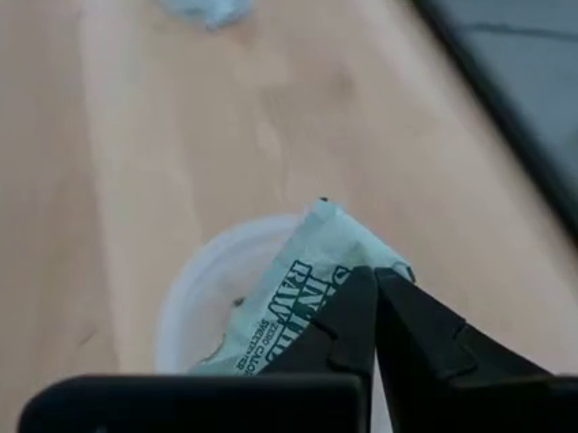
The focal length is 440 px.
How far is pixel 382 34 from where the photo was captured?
1.331ft

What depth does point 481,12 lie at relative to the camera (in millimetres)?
2232

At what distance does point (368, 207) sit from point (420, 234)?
38 mm

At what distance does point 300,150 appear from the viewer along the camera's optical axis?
0.293 m

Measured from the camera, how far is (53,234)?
21.9 cm

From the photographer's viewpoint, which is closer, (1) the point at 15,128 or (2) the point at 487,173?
(1) the point at 15,128

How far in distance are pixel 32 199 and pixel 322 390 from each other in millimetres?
231

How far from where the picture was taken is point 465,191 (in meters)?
0.313

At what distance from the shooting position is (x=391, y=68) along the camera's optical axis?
378 millimetres

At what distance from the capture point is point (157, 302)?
212 mm

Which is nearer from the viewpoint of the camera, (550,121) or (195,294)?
(195,294)

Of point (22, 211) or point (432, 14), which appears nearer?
point (22, 211)

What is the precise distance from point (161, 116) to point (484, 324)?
232 millimetres

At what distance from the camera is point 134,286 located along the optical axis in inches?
8.44

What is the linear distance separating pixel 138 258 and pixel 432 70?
1.019 ft

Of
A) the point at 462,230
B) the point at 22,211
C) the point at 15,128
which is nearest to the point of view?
the point at 22,211

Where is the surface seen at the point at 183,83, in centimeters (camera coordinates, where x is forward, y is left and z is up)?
(30.1, 7.0, 8.9)

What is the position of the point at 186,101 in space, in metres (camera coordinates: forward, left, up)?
(0.292, 0.066, 0.075)

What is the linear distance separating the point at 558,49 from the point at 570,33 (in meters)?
0.216

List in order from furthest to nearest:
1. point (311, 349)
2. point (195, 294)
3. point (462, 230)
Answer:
point (462, 230) > point (195, 294) > point (311, 349)

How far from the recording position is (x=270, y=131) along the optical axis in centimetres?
29.6

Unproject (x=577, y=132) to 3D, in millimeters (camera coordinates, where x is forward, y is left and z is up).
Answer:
(1843, -1277, 371)

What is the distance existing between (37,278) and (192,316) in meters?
0.072
